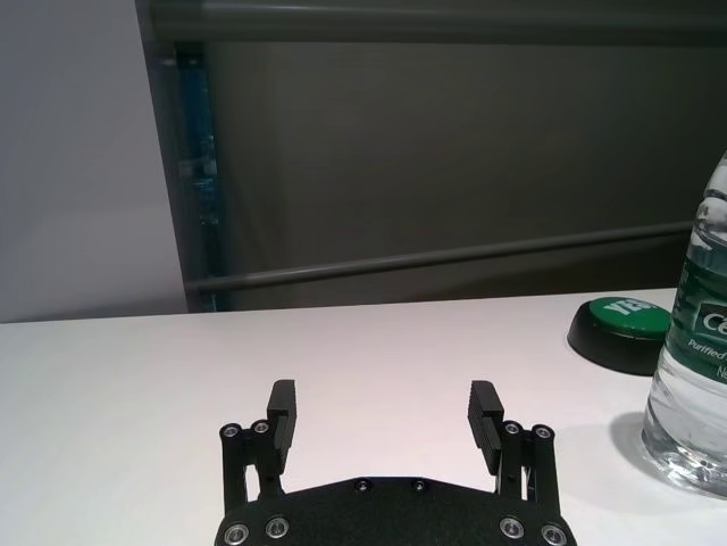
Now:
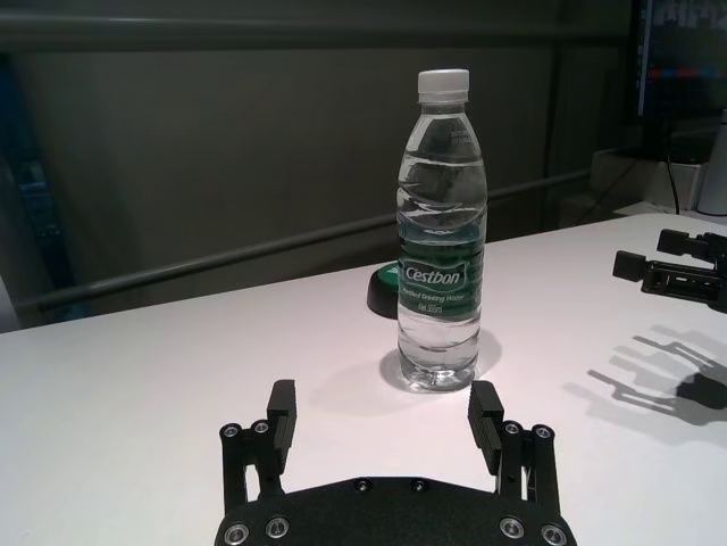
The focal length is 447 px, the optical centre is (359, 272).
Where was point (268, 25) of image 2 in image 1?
[460, 16]
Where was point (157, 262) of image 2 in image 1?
[305, 261]
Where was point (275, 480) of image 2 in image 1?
on the gripper
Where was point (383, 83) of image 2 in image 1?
[566, 89]
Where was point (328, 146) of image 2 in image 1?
[495, 155]
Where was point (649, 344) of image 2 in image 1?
out of view
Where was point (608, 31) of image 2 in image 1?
out of view
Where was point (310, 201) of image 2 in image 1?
[466, 214]
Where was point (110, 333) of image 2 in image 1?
[272, 334]
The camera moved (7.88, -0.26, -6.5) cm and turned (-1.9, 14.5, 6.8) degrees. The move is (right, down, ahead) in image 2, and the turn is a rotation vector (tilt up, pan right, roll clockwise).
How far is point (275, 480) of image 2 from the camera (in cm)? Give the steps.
Same point in image 1: it moves with the camera, so can't triangulate
Depth ≈ 13.5 cm
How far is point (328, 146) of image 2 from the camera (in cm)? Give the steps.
Same point in image 1: (495, 155)
Lens distortion: small
With the camera's turn undone = (495, 155) rotated by (1.9, -14.5, -6.8) degrees = (364, 136)
Shift in x = 364 - 328 = 36 px
Pixels from centre = 364 - 359 = 5 px
Depth = (focal length * move right - pixels from centre * move ahead) / shift = (447 * 7.88 - 5 * (-6.5)) / 36 = (3522.36 - (-32.5)) / 36 = 3554.86 / 36 = 98.7 cm
